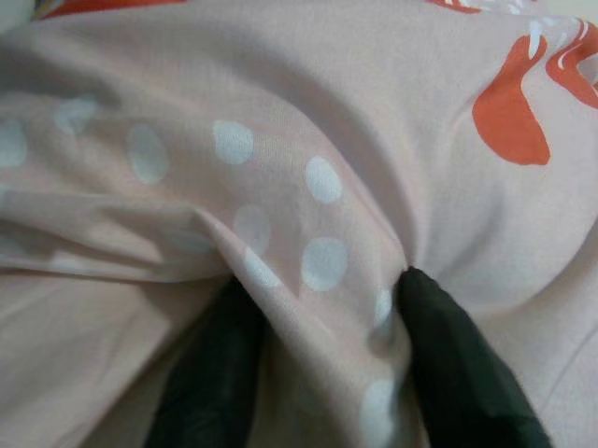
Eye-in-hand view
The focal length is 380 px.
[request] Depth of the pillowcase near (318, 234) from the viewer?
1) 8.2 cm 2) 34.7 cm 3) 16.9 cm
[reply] 1)
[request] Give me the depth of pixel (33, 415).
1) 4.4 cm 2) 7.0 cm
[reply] 2)
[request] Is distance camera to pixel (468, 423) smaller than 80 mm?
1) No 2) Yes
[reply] 2)
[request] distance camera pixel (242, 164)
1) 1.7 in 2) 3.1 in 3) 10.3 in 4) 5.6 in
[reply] 2)
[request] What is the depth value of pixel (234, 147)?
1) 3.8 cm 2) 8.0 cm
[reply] 2)
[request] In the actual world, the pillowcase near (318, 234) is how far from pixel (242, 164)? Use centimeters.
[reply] 2.2 cm.
